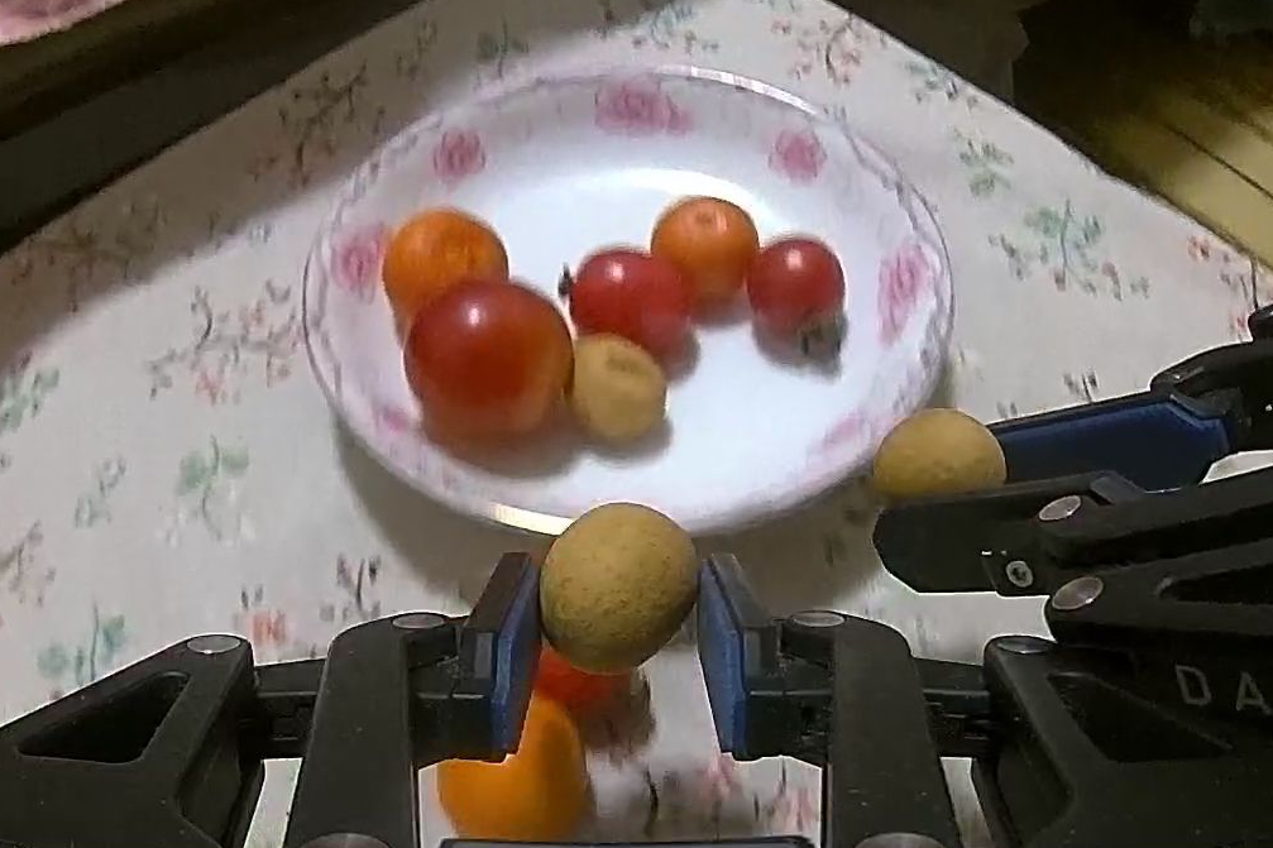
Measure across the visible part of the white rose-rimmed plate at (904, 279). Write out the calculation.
Actual span: about 17.9 cm
Edges: (304, 289), (951, 309)
Apparent span = sqrt((951 - 304)^2 + (309 - 289)^2) = 647 px
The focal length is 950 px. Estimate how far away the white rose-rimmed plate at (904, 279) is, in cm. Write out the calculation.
Distance from the camera = focal length * actual span / apparent span = 950 * 17.9 / 647 = 26.3 cm
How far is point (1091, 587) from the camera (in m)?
0.11
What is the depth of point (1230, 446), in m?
0.15
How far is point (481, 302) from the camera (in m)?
0.23
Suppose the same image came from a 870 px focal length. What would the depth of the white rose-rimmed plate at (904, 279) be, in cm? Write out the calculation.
Distance from the camera = focal length * actual span / apparent span = 870 * 17.9 / 647 = 24.1 cm
